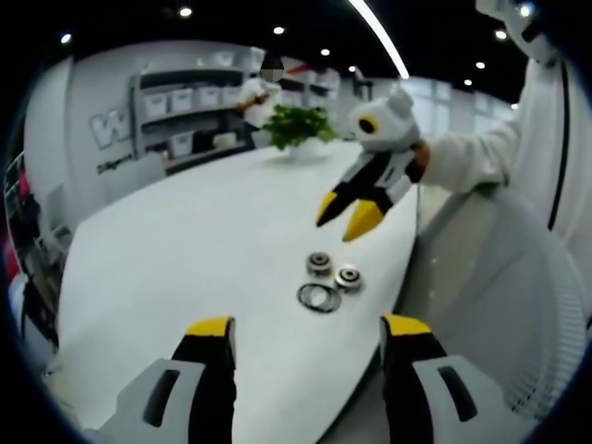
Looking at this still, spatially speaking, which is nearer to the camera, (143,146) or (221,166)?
(221,166)

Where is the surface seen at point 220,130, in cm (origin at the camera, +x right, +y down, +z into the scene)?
(-123.9, -144.8, 251.7)

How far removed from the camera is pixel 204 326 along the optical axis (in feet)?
0.291

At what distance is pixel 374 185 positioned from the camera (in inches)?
8.22

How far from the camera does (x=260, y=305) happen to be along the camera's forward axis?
245 millimetres

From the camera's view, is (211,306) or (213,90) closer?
(211,306)

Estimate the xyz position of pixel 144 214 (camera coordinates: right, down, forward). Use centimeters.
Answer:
(-53.9, -4.4, 50.9)

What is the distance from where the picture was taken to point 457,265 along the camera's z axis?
0.212 metres

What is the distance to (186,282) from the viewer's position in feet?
0.896

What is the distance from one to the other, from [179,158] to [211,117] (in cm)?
96.0

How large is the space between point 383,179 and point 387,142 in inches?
1.93

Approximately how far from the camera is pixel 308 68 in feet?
10.581

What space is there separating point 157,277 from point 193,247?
10.3 cm

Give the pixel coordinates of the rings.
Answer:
(319, 296)

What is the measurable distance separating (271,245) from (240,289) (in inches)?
4.48

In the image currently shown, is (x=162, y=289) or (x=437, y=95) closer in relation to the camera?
(x=162, y=289)

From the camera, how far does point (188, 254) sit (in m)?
0.336

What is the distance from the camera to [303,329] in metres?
0.214
